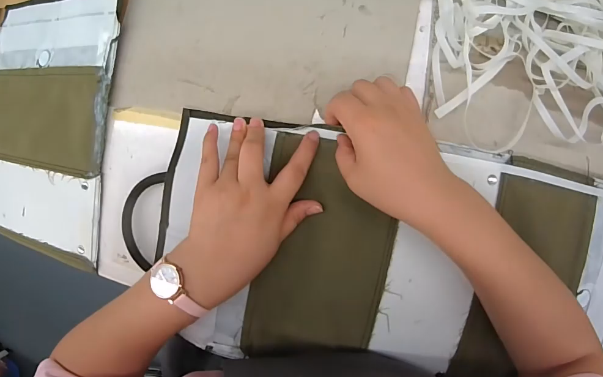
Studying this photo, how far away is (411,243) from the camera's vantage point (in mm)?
330

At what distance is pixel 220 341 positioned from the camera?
35.3cm

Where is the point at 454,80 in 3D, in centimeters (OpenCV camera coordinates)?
(14.4, -10.0, 32.4)

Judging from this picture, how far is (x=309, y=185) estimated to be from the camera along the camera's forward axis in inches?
13.45

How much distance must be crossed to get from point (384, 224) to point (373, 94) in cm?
11.7

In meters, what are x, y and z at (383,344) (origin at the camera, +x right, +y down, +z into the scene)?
(0.079, 0.151, 0.336)

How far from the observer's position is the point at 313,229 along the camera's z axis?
34.0cm

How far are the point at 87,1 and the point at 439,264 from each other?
47.4 centimetres

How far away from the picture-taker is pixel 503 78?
31.7 centimetres

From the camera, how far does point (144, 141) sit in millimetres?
362

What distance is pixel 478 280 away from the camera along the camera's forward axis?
0.27m

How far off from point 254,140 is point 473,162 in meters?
0.20

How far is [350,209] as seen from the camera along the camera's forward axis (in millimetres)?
336

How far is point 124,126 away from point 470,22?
360 millimetres

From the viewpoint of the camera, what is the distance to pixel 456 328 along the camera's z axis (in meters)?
0.33

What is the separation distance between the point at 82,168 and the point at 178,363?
0.25 m

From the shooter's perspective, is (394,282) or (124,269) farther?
(124,269)

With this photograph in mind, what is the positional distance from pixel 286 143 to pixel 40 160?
0.30m

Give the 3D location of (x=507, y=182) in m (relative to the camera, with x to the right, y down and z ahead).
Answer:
(0.194, -0.003, 0.318)
